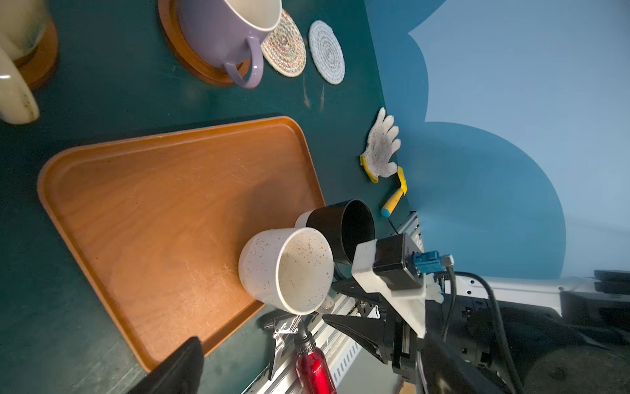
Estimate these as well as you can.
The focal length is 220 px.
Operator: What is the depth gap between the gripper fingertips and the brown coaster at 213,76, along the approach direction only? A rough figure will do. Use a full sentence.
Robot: Counting only the direction the gripper points, the brown coaster at 213,76 is ahead of the jaw tips by 25 cm.
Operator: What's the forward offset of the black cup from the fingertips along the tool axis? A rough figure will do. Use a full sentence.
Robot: Along where the gripper points, the separation between its tips and the black cup is 19 cm.
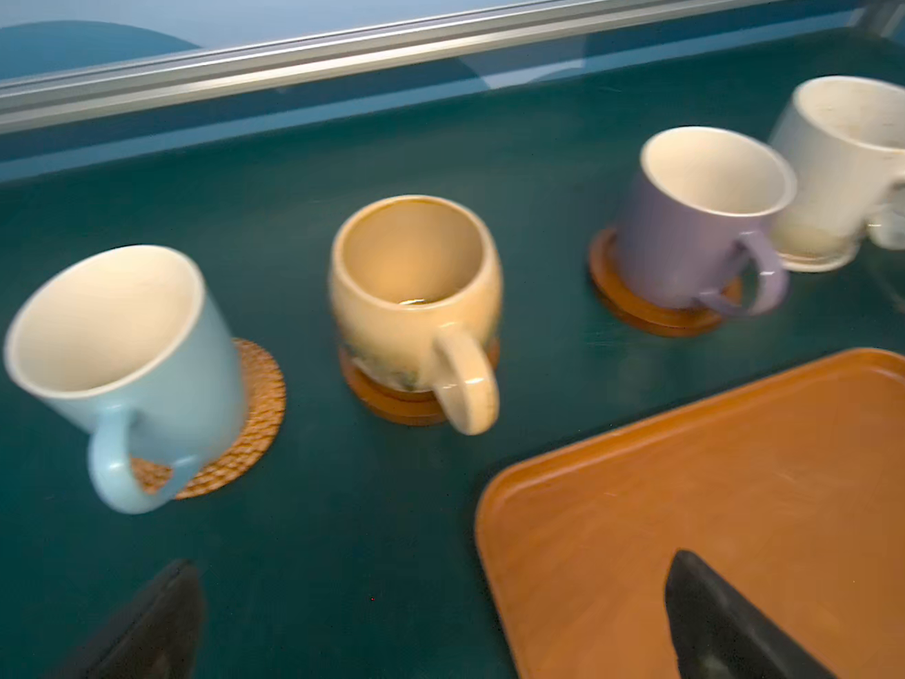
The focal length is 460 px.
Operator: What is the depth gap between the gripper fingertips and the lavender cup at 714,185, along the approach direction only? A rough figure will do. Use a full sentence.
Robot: Counting only the direction the gripper points, the lavender cup at 714,185 is ahead of the jaw tips by 26 cm.
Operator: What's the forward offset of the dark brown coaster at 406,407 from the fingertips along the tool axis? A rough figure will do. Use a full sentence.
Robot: Along where the gripper points, the separation between its tips and the dark brown coaster at 406,407 is 17 cm.
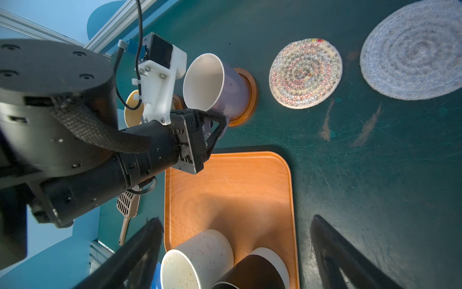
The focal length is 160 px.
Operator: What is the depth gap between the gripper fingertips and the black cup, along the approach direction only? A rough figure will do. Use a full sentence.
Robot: Counting only the direction the gripper points, the black cup is ahead of the jaw tips by 4 cm.
